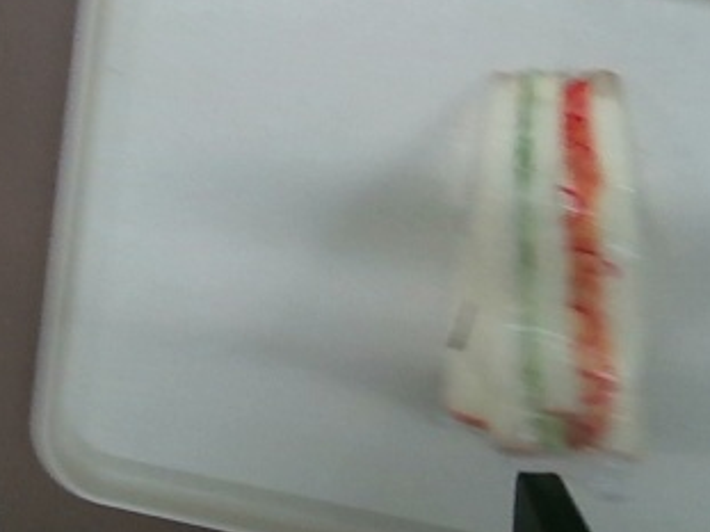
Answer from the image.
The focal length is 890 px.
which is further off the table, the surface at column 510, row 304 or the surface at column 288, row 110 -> the surface at column 510, row 304
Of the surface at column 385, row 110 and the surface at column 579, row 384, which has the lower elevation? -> the surface at column 385, row 110
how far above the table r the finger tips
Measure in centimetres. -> 20.7 centimeters
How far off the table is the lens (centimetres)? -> 35.3 centimeters
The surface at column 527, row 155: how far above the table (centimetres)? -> 2.9 centimeters
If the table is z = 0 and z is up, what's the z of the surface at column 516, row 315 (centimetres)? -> 6.8 centimeters
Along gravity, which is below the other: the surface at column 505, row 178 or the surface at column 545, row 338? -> the surface at column 505, row 178
